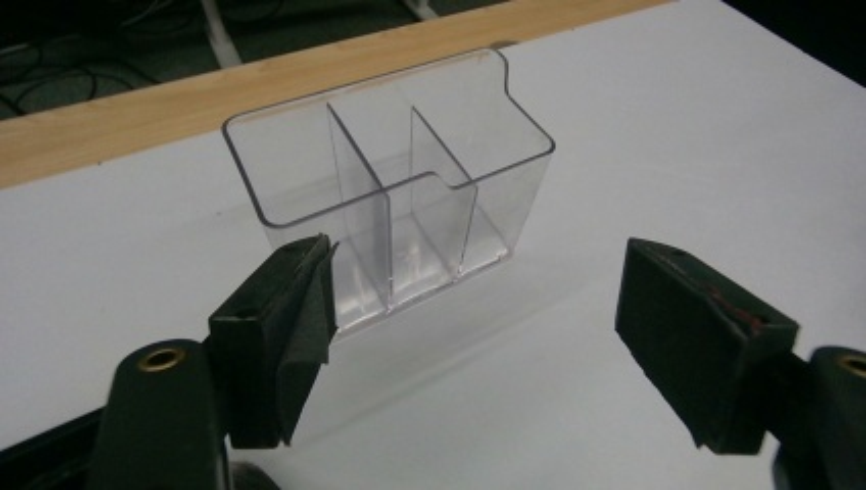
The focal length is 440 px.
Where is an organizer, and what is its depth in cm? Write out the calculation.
Position in the image: (393, 162)
Endpoints: (361, 81), (452, 282)
Size in the image = √((452 - 361)² + (282 - 81)²) = 221 px
Actual size ≈ 11.3 cm
Distance = focal length × actual size / size in the image = 440 × 11.3 / 221 = 22.5 cm
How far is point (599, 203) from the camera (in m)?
0.301
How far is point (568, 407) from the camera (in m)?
0.218
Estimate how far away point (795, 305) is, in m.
0.264
